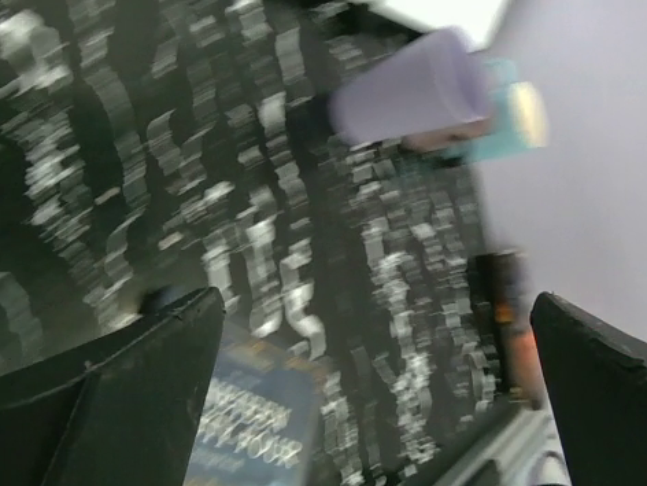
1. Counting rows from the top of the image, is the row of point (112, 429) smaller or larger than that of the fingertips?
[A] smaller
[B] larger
B
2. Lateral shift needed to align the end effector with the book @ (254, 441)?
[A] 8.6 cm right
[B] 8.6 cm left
B
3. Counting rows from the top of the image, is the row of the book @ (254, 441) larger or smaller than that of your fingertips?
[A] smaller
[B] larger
B
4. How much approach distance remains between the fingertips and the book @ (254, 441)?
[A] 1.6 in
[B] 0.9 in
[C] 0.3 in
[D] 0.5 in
A
